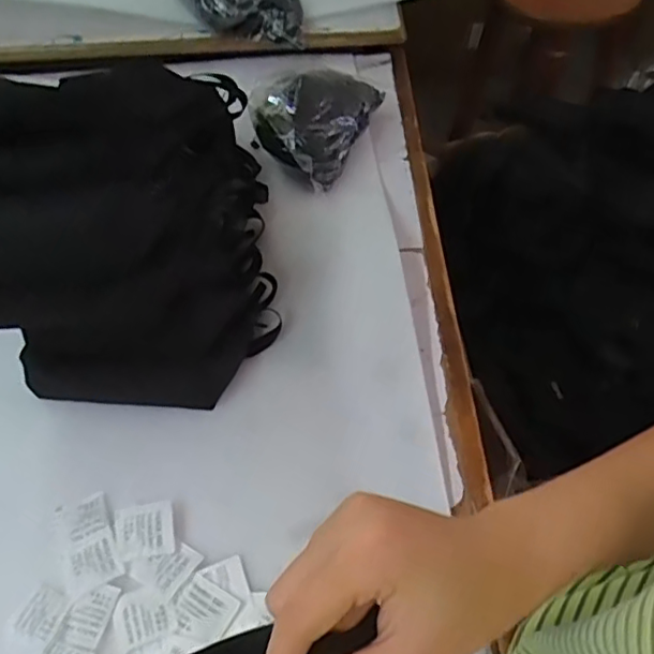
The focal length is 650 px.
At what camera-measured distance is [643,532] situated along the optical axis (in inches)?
12.71

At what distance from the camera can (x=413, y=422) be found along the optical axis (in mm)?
527

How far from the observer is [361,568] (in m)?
0.241

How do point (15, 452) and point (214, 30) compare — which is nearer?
point (15, 452)

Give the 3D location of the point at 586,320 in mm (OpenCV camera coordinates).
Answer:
(364, -10, 909)

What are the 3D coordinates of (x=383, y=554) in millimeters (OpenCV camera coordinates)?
(21, 85, 241)

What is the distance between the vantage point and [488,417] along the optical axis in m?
0.707

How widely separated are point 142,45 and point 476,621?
73.1cm

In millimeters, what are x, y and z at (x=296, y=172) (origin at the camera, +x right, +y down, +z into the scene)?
(-31, -160, 669)

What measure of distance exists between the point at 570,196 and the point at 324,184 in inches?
16.40

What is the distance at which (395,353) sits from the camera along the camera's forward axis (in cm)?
56.2

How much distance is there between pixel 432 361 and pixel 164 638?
299 mm

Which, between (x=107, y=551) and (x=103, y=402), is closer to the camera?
(x=107, y=551)

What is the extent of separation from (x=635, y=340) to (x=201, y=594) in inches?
27.64

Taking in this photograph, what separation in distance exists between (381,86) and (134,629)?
596 mm

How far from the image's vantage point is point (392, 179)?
0.704 m

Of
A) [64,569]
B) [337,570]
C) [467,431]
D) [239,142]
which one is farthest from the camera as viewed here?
[239,142]

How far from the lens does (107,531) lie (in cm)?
47.9

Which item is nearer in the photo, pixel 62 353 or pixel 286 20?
pixel 62 353

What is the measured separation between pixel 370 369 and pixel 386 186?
0.237 m

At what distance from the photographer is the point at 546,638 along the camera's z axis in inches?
13.17

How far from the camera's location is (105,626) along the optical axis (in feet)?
1.463

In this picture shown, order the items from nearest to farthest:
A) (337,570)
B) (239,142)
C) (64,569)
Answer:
(337,570)
(64,569)
(239,142)
